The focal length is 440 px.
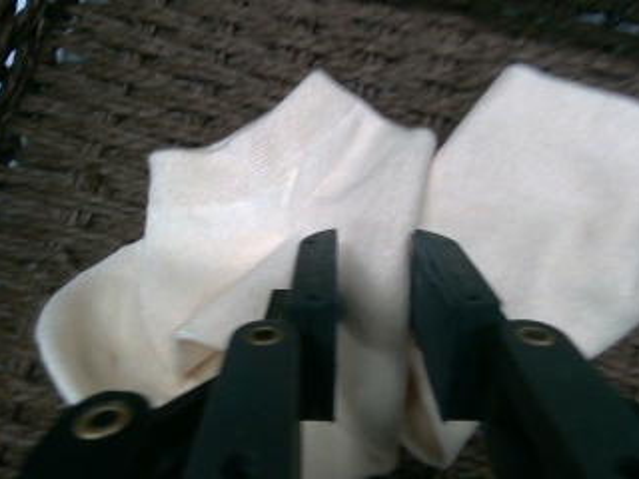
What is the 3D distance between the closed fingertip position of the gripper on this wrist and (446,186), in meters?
0.029

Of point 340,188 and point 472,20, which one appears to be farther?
point 472,20

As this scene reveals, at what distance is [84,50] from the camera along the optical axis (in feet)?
0.496

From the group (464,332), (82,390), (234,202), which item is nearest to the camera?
(464,332)

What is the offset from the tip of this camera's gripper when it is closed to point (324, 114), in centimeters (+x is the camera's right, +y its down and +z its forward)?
(-1.2, -4.5, 2.1)

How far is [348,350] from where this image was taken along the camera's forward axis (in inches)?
3.63

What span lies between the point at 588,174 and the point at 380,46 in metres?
0.076

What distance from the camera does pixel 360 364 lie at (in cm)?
9.1

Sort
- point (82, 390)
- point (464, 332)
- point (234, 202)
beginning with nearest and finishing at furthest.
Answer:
point (464, 332) → point (82, 390) → point (234, 202)

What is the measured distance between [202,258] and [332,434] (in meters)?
0.051

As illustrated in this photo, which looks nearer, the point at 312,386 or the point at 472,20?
the point at 312,386

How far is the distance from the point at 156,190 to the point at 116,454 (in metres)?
0.094

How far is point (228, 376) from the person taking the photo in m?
0.061

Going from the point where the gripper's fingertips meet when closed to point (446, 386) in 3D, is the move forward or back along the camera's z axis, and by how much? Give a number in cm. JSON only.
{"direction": "back", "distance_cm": 3.8}

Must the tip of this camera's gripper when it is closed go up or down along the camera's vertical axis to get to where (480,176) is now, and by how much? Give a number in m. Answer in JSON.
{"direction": "up", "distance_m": 0.023}

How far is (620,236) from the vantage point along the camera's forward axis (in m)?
0.107

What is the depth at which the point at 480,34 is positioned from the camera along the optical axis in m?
0.141

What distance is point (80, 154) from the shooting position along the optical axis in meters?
0.144

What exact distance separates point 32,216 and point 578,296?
0.533 ft

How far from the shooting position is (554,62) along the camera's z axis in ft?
0.449

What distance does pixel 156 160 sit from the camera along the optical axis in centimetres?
13.6

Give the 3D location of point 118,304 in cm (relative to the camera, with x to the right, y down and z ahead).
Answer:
(-5.0, 1.6, 11.1)

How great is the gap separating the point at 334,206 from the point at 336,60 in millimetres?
65

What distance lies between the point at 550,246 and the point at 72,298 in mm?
121

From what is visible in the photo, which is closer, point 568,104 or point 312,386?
point 312,386

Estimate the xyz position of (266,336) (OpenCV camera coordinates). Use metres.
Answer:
(-0.009, 0.016, 0.071)

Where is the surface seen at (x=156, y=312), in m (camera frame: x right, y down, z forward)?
(-0.039, 0.018, 0.106)
